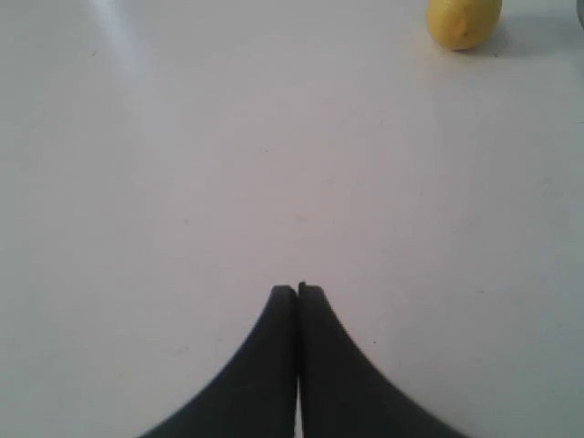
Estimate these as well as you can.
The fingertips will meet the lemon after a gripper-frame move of 0.128 m to the right, 0.078 m up and 0.263 m forward.
